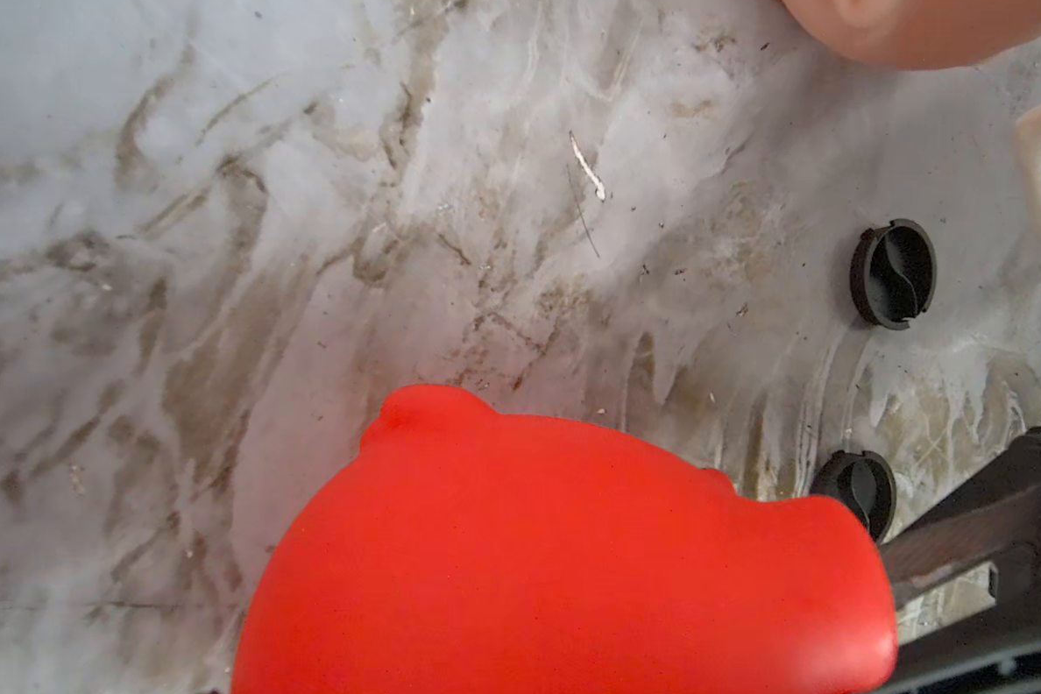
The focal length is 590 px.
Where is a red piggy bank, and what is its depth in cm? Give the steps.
Position in the image: (552, 645)
Edge pixels: (242, 639), (895, 639)
Apparent size = 895 - 242 = 653 px
Physical size ≈ 9.0 cm
Depth = focal length * physical size / apparent size = 590 * 9.0 / 653 = 8.1 cm
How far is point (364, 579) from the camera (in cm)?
7.9
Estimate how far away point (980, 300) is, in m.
0.23
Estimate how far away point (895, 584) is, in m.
0.12
